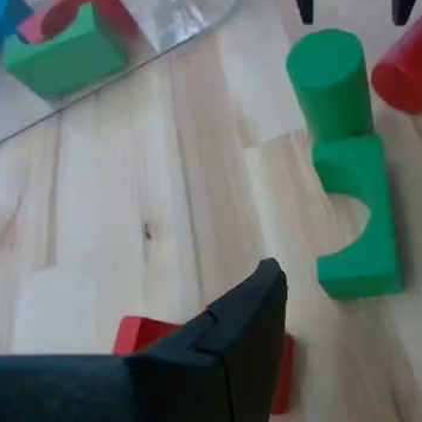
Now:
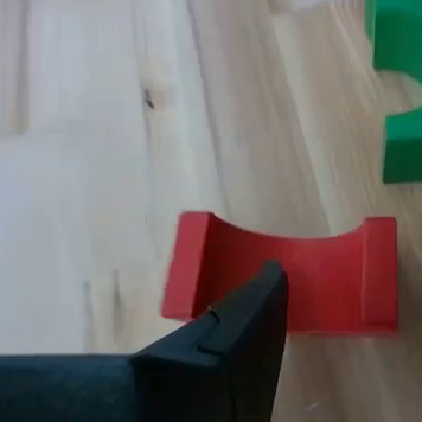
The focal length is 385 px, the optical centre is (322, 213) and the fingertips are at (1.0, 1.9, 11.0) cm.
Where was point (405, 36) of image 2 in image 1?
[342, 176]
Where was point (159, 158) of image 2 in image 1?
[153, 283]
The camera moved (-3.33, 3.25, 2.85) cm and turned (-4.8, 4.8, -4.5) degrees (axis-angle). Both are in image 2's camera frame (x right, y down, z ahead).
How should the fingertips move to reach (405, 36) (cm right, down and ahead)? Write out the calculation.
Same point in image 1: (342, 176)
Lens distortion: small
Corrected for the turn = (342, 176) rotated by (4.8, -4.8, 4.5) degrees = (314, 144)
Disparity in y = 144 - 36 = 108 px
Pixels from centre = 144 - 213 = -69 px
Depth = (focal length * move down - pixels from centre * move ahead) / disparity = (385 * 3.25 - (-69) * 2.85) / 108 = (1251.25 - (-196.65)) / 108 = 1447.9 / 108 = 13.4 cm
Right of the camera = (x - centre x) * depth / focal length = (405 - 322) * 13.4 / 385 = 2.9 cm
Down from the camera = (y - centre y) * depth / focal length = (36 - 213) * 13.4 / 385 = -6.2 cm
Offset = (right, down, depth) - fingertips = (2.9, -6.2, 13.4) - (1.0, 1.9, 11.0) = (1.9, -8.1, 2.4) cm
Between the fingers? no
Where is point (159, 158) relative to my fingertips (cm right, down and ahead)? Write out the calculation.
Same point in image 1: (153, 283)
Lens distortion: small
Corrected for the turn = (153, 283) rotated by (4.8, -4.8, 4.5) degrees = (111, 237)
Disparity in y = 237 - 158 = 79 px
Pixels from centre = 237 - 213 = 24 px
Depth = (focal length * move down - pixels from centre * move ahead) / disparity = (385 * 3.25 - 24 * 2.85) / 79 = (1251.25 - 68.4) / 79 = 1182.85 / 79 = 15.0 cm
Right of the camera = (x - centre x) * depth / focal length = (159 - 322) * 15.0 / 385 = -6.4 cm
Down from the camera = (y - centre y) * depth / focal length = (158 - 213) * 15.0 / 385 = -2.1 cm
Offset = (right, down, depth) - fingertips = (-6.4, -2.1, 15.0) - (1.0, 1.9, 11.0) = (-7.4, -4.0, 4.0) cm
Between the fingers? no
